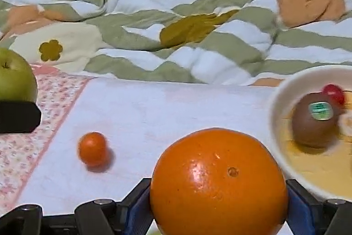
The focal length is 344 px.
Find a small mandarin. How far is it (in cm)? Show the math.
Position in the image: (92, 149)
Edges: (90, 132), (95, 167)
Size in the image = √((95 - 90)² + (167 - 132)²) = 35 px
Actual size ≈ 3.7 cm
Distance from the camera = focal length · actual size / size in the image = 344 · 3.7 / 35 = 36.4 cm
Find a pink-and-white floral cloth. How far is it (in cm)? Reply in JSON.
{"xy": [167, 116], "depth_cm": 41.2}
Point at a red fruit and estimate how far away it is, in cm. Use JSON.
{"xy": [334, 94], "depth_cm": 38.6}
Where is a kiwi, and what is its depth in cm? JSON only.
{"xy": [316, 120], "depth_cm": 33.9}
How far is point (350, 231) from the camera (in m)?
0.080
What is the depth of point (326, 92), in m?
0.391
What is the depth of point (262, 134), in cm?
38.5
